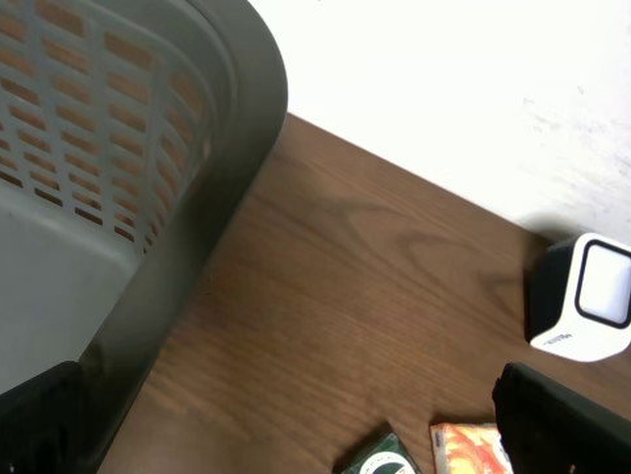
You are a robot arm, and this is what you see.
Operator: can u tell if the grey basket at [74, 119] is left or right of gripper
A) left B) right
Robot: A
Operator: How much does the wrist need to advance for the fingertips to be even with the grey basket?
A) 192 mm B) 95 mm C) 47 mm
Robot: A
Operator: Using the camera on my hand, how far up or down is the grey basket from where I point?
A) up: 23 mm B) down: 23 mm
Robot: A
